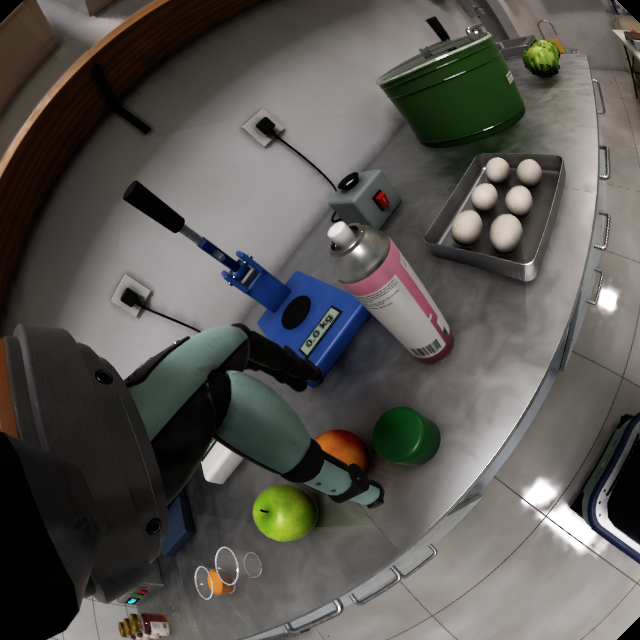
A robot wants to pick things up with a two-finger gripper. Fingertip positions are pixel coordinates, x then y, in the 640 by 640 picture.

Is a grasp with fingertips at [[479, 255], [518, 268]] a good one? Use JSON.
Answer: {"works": false, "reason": "slips"}

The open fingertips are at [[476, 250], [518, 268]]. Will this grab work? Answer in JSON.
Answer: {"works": false, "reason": "slips"}

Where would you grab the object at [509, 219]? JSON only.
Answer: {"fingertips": [[489, 237], [528, 247]]}

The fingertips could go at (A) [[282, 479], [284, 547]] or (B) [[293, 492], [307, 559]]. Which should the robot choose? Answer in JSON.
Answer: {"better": "A", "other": "finger_hits_object"}

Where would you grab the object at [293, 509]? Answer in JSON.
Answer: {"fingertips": [[285, 478], [285, 547]]}

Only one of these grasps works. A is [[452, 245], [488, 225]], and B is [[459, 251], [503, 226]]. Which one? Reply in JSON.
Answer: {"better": "A", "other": "slips"}

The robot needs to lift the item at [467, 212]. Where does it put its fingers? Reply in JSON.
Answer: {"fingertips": [[448, 243], [491, 225]]}

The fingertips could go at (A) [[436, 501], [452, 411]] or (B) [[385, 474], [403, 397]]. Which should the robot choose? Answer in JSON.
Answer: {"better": "B", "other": "slips"}

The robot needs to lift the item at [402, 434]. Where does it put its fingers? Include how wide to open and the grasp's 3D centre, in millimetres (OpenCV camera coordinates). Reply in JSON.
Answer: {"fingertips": [[395, 472], [423, 404]], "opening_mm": 75, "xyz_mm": [90, 119, 235]}

